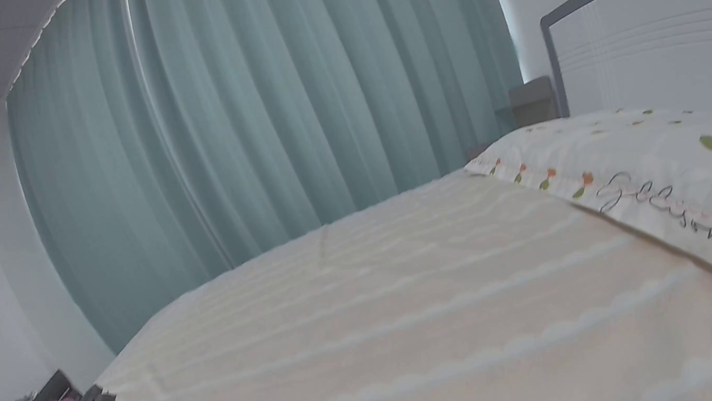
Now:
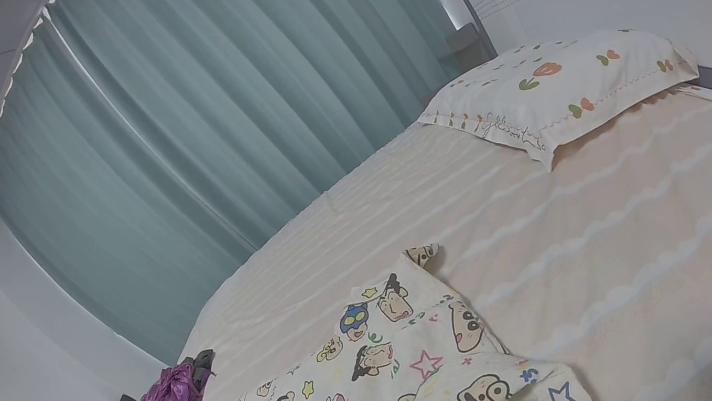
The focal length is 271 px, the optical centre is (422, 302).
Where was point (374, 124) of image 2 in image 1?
[406, 164]
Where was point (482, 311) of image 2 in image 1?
out of view
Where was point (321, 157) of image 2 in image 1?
[334, 183]
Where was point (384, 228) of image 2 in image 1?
[388, 337]
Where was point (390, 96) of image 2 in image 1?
[432, 137]
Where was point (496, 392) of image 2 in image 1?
out of view
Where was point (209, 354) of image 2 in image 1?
out of view
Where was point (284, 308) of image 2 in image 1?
out of view
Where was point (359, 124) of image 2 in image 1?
[389, 158]
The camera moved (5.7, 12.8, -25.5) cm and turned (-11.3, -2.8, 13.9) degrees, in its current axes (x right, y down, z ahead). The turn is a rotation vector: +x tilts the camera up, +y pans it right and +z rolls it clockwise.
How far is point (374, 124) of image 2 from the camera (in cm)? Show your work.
In image 1: (406, 164)
Lens distortion: too large to triangulate
Depth: about 123.9 cm
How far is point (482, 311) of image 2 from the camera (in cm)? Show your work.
In image 1: out of view, so can't triangulate
Depth: about 25.6 cm
